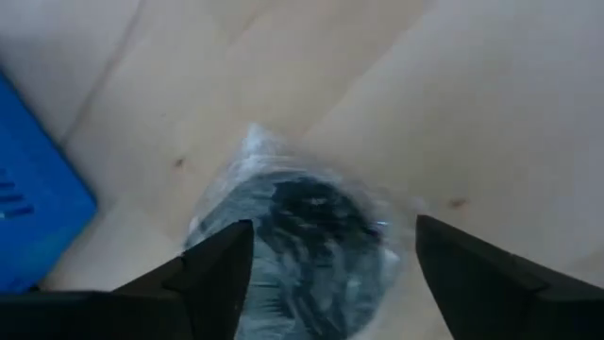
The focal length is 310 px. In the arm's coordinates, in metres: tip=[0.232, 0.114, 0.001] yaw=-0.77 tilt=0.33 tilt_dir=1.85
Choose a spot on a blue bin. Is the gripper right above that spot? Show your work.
Blue bin: pixel (44, 209)
Where the gripper would land: (342, 210)
Offset right in the picture ~ -0.144 m
Offset up in the picture ~ -0.006 m
Picture right, in the arm's axes = (cos(yaw), sin(yaw)) = (cos(-0.77), sin(-0.77)) = (0.718, -0.696)
Picture up, in the arm's axes = (-sin(yaw), cos(yaw)) = (0.696, 0.718)
Move = offset right * picture right + offset up * picture up = -0.144 * (0.718, -0.696) + (-0.006) * (0.696, 0.718) = (-0.108, 0.096) m
Goal = tip + move = (0.232, 0.114) + (-0.108, 0.096) = (0.124, 0.210) m
Distance to move = sqrt((-0.108)**2 + 0.096**2) = 0.144 m
Lined up (within 0.02 m)? 0.144 >= 0.02, so no
